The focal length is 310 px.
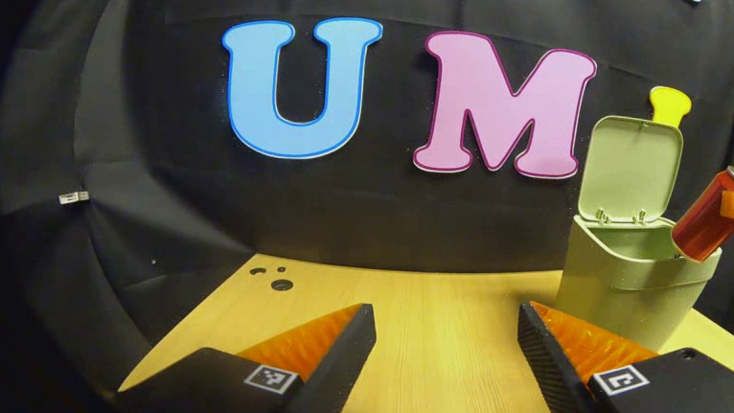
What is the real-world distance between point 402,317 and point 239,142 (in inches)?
20.94

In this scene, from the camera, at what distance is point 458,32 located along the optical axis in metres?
0.464

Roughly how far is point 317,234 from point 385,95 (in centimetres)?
38.2

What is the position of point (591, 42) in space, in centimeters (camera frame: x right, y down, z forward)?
(44.8, -38.5, 41.8)

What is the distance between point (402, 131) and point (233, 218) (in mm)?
477

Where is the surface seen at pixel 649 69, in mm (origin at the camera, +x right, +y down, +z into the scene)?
(631, -351, 407)

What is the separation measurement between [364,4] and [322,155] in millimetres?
351

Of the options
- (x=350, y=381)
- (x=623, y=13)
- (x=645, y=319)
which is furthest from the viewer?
(x=623, y=13)

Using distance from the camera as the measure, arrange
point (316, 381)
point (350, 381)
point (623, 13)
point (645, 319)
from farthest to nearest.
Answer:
point (623, 13), point (645, 319), point (350, 381), point (316, 381)

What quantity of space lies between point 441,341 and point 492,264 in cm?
28.6

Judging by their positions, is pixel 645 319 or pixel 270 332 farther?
pixel 270 332

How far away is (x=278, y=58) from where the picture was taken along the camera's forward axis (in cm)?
52.7

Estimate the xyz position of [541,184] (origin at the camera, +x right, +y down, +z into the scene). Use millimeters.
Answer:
(371, -48, 577)

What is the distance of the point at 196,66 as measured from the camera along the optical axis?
0.548 meters

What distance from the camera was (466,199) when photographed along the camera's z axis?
0.618 meters

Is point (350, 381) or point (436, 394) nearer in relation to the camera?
point (350, 381)

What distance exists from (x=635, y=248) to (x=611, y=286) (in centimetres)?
25.1

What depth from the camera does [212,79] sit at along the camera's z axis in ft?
1.830

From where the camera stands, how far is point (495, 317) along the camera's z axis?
54.6cm

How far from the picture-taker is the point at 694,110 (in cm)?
41.2

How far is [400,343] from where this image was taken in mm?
504

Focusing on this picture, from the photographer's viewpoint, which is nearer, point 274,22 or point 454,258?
point 274,22

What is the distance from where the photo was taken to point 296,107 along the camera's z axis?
1.867ft
